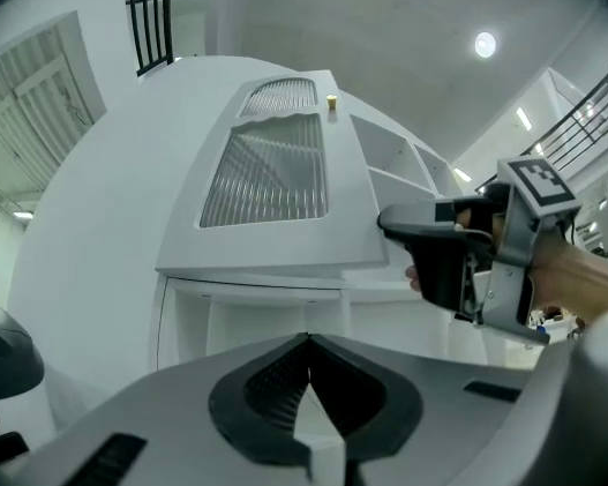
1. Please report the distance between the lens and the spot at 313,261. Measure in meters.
Around 0.179 m
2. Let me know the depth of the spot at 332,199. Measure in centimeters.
Around 20.8 cm
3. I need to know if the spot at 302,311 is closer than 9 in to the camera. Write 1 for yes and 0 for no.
0
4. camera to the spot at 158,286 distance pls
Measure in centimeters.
Around 19.5 cm
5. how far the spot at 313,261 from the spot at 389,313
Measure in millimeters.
Around 520 mm
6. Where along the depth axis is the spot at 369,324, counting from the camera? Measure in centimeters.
Around 51.1 cm
